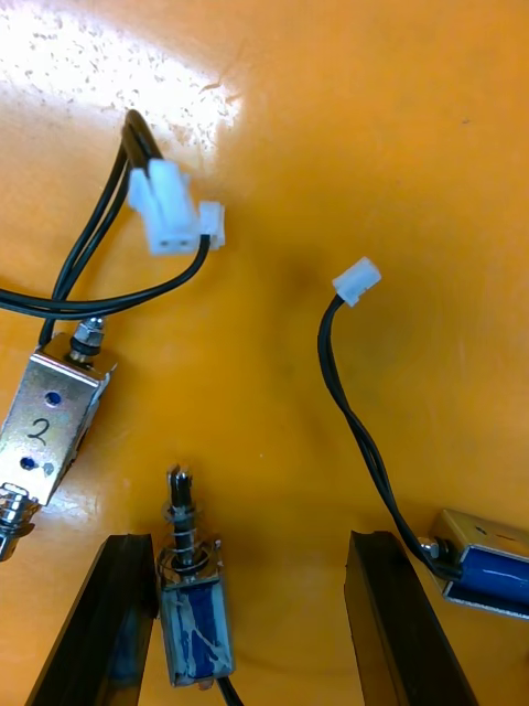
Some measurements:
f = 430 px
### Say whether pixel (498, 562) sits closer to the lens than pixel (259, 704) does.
yep

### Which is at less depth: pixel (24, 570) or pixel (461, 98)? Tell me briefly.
Closer: pixel (461, 98)

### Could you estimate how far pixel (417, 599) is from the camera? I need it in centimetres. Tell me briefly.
7.8 centimetres, roughly.

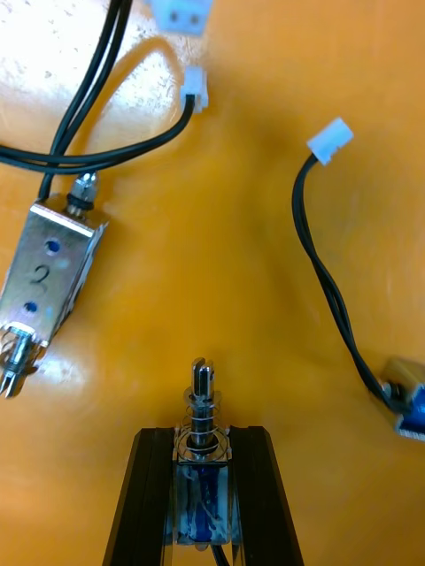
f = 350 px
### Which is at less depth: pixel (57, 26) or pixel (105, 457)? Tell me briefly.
Closer: pixel (57, 26)

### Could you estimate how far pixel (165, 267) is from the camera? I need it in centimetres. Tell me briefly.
8.9 centimetres, roughly.

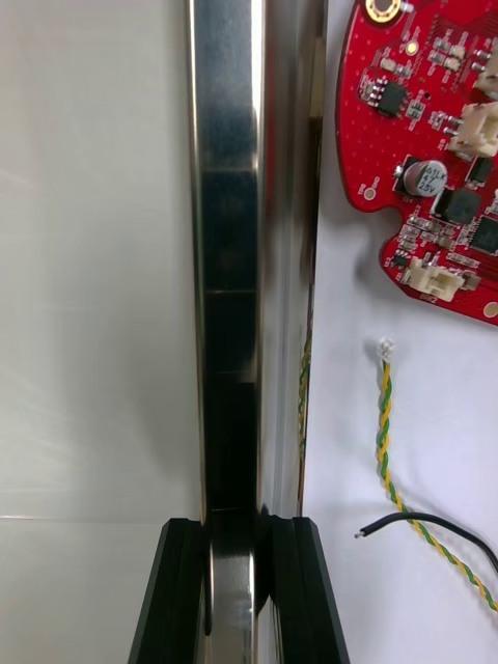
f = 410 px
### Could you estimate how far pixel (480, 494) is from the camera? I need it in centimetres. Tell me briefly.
22.1 centimetres, roughly.

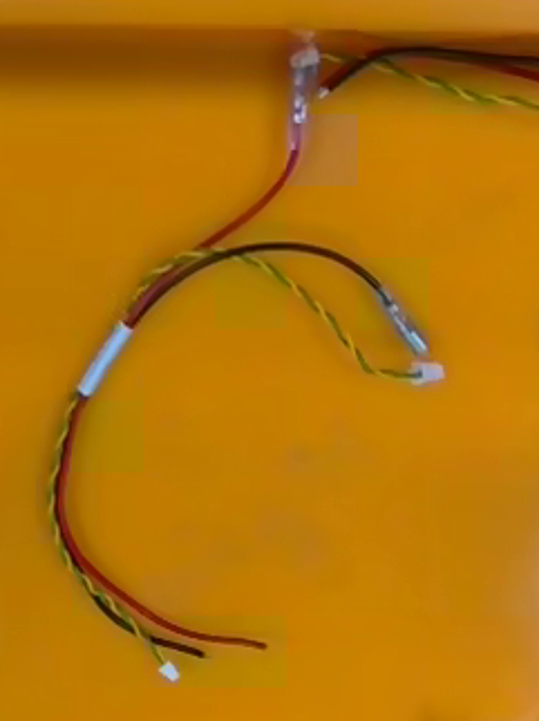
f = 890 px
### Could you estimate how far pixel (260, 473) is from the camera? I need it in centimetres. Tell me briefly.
25.2 centimetres, roughly.

